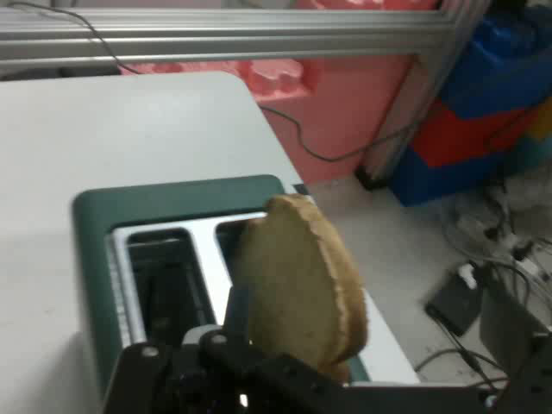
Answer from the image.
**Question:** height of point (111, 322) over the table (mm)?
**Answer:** 155 millimeters.

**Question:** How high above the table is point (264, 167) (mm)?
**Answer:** 0 millimeters.

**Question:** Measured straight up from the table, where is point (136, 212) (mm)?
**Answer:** 160 millimeters.

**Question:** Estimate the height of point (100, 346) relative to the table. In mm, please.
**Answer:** 153 millimeters.

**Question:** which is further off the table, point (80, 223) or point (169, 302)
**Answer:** Point (80, 223).

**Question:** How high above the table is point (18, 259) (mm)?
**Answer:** 0 millimeters.

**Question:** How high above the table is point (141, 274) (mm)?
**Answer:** 118 millimeters.

